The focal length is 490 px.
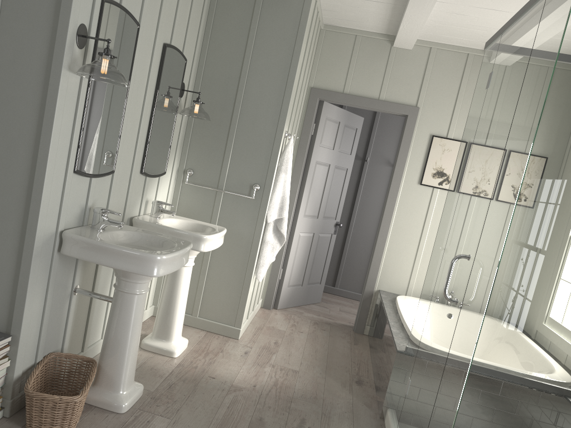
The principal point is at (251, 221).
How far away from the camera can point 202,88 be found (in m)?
3.82

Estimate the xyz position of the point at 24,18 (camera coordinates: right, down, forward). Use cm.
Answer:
(-98, -89, 215)

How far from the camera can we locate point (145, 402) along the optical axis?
2.73m

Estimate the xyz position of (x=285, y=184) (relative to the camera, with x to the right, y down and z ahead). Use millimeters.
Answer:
(269, -291, 3876)

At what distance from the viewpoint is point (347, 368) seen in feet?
12.6

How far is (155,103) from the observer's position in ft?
10.3

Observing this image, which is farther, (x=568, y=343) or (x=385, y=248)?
(x=385, y=248)

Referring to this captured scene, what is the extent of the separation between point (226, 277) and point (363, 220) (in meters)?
2.61

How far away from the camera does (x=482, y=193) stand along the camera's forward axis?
7.22 ft

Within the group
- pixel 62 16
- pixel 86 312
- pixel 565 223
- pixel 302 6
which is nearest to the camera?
pixel 565 223

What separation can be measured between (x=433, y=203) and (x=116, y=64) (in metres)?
3.17

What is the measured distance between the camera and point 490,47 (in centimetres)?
271

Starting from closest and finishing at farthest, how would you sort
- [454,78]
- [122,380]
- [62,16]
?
[62,16] → [122,380] → [454,78]

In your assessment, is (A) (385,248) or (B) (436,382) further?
(A) (385,248)

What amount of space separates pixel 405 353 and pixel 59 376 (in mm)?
2018

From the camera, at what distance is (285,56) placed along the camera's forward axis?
3683mm

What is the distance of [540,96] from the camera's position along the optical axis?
1.77m

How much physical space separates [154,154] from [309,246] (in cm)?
232

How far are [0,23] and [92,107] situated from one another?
1.68 ft

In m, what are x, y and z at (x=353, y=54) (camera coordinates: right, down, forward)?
(0.95, -1.55, 4.56)

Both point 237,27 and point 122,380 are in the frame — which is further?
point 237,27

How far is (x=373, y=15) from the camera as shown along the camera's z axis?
4075 millimetres

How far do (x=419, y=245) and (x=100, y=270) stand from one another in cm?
298
